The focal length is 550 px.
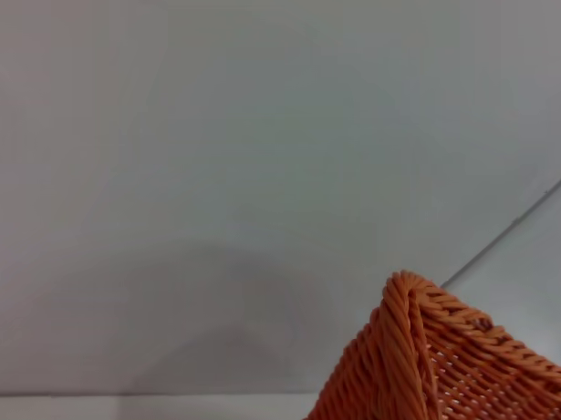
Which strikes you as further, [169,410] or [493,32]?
[169,410]

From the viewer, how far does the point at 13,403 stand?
0.279 m

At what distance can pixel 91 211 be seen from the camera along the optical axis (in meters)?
0.208

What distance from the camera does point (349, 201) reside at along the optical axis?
27.1 centimetres

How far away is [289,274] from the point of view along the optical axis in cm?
29.8

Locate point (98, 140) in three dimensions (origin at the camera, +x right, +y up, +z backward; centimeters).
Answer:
(-6.0, 2.3, -18.3)

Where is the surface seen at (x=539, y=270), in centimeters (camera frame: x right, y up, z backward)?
(19.6, -4.6, -42.5)

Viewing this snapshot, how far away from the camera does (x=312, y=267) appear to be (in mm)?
302

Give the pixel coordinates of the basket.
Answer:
[422,353]

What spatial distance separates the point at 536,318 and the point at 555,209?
0.604 ft

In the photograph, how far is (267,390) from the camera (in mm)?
395

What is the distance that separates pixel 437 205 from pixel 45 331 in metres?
0.206

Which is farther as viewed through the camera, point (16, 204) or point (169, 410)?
point (169, 410)

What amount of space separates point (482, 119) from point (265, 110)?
116mm

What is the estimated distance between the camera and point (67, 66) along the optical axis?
0.158 metres

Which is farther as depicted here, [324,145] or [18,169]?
[324,145]

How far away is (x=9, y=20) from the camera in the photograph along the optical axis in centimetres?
14.3

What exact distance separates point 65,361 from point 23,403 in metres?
0.032
